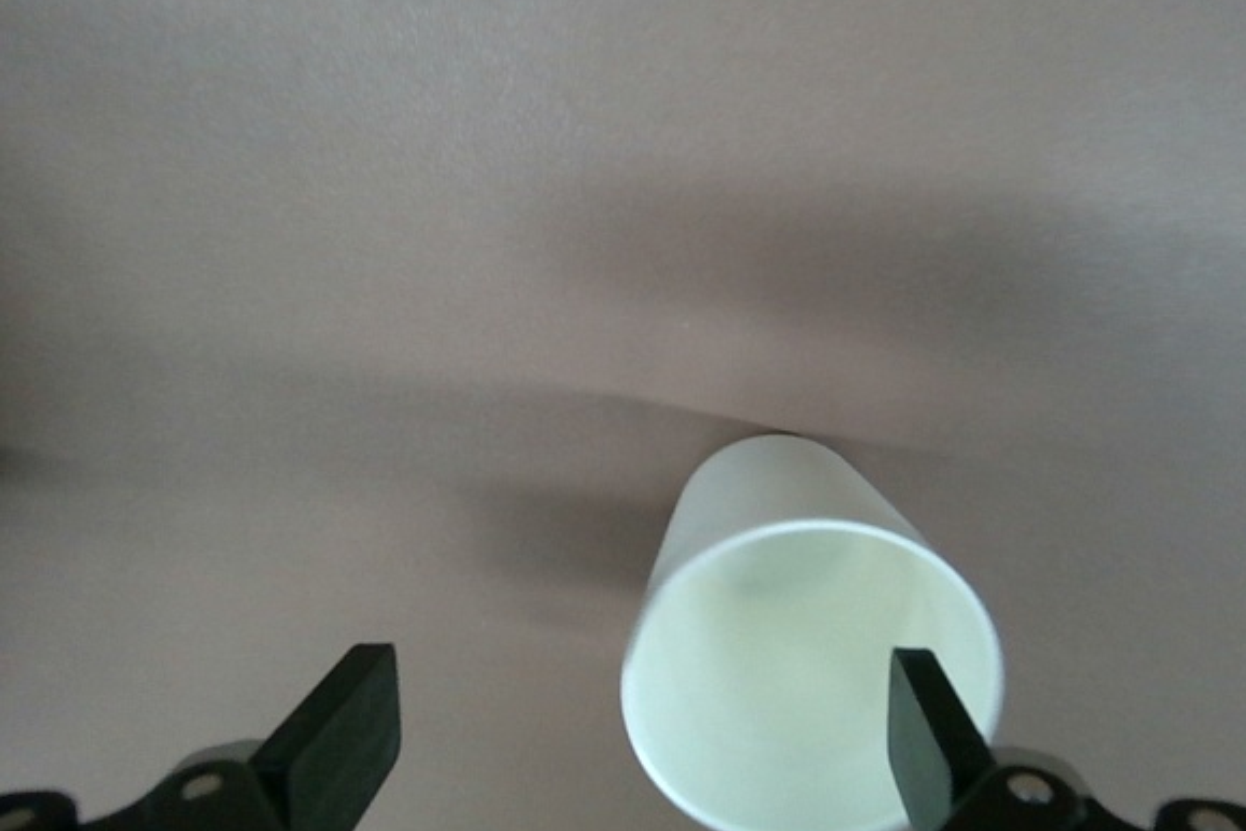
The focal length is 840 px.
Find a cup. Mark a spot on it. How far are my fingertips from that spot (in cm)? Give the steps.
Where the fingertips would meet: at (643, 693), depth: about 16.4 cm
Cup: at (797, 722), depth: about 20.1 cm
Forward = object depth - fingertip depth = 20.1 - 16.4 = 3.7 cm
Right of the fingertips: about 3.5 cm
Down from the fingertips: about 2.1 cm
Distance = sqrt(forward^2 + right^2 + down^2) = sqrt(3.7^2 + 3.5^2 + 2.1^2) = 5.5 cm
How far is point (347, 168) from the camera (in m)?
0.222
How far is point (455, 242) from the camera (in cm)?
22.7
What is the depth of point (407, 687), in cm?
26.4
